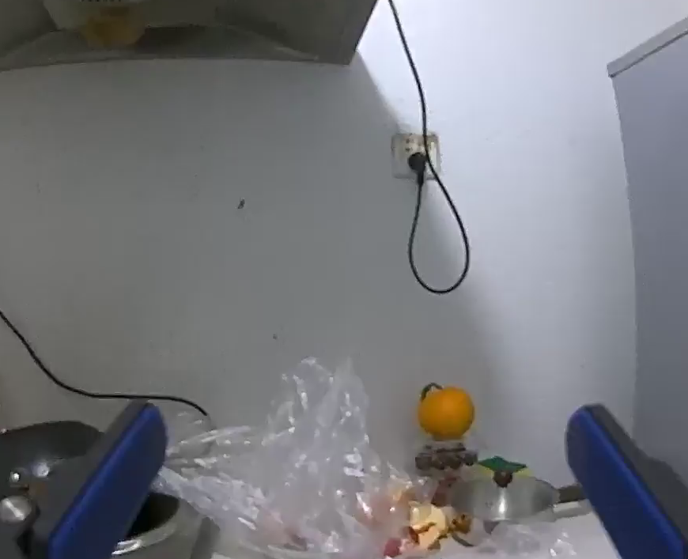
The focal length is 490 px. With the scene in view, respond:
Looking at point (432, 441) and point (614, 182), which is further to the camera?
point (614, 182)

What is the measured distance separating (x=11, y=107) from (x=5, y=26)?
0.578ft

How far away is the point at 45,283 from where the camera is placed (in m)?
0.783

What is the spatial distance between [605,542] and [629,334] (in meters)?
0.591

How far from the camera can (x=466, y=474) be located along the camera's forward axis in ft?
2.515

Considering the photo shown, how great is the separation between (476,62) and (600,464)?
3.407 feet

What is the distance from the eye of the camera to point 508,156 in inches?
37.73

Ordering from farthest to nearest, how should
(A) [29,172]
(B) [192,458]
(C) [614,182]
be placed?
(C) [614,182], (A) [29,172], (B) [192,458]

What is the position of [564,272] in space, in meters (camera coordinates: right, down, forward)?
(0.473, -0.014, 0.967)

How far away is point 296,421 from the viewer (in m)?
0.551

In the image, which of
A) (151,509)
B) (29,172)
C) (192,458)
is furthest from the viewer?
(29,172)

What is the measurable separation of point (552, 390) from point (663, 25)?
3.823ft

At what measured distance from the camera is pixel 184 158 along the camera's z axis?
0.844 m

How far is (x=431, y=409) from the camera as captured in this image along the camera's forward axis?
0.782 m

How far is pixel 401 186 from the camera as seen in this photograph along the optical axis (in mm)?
913

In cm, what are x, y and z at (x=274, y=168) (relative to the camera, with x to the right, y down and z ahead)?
(-12.8, -20.5, 87.2)

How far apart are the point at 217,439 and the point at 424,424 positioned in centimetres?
34.3

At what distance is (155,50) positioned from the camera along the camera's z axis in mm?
823

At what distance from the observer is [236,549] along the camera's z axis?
2.017 ft

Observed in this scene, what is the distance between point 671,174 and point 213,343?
2.787ft

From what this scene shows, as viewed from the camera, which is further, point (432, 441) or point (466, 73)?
point (466, 73)

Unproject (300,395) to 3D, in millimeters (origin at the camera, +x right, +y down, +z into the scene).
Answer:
(-59, 158, 645)

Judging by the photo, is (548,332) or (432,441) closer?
(432,441)
